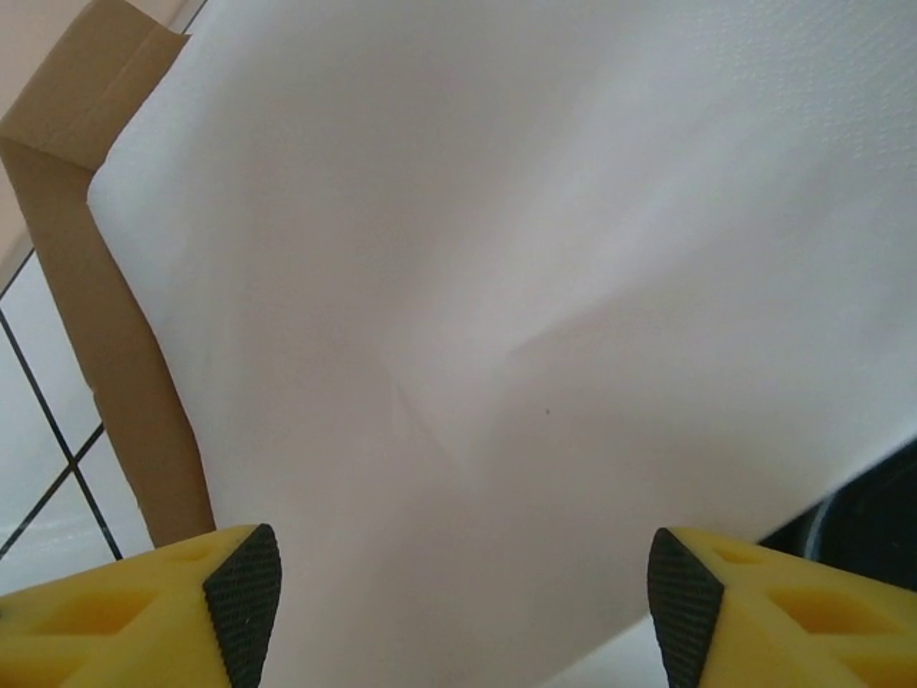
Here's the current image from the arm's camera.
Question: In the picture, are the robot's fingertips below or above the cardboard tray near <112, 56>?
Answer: In the picture, the robot's fingertips are below the cardboard tray near <112, 56>.

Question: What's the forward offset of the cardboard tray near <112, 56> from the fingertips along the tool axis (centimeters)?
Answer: It's 14.7 cm.

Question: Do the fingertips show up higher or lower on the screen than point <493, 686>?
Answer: The fingertips are higher in the picture.

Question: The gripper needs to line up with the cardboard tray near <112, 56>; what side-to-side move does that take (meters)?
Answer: 0.120 m left, approximately.

